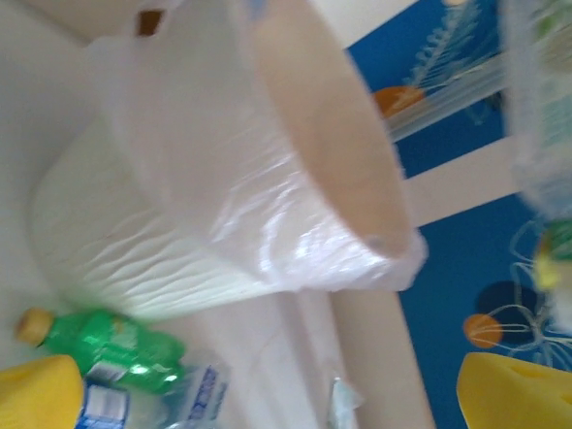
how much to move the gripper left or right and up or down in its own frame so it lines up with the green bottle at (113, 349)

13.5 centimetres left; 16.9 centimetres down

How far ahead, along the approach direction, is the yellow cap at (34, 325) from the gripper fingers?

17.4 centimetres

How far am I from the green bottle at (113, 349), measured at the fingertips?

28.7 centimetres

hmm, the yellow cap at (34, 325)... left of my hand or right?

Left

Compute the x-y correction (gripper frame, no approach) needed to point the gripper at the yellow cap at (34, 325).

18.9 centimetres left; 13.0 centimetres down

